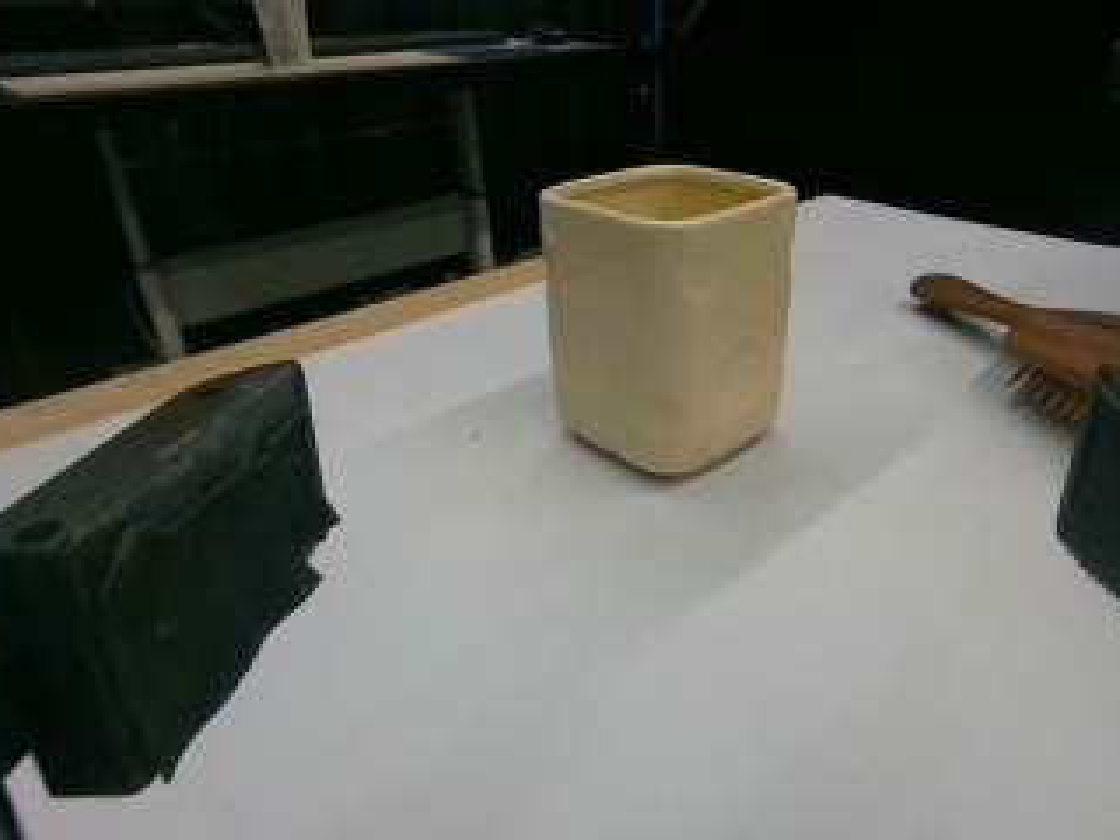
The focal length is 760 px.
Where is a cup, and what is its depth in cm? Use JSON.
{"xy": [670, 236], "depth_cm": 26.0}
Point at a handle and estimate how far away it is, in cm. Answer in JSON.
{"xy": [943, 288], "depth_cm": 45.2}
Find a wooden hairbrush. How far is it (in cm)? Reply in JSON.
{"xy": [1065, 341], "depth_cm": 33.9}
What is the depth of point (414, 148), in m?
1.964
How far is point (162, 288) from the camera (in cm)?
147.0
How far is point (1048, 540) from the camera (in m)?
0.282
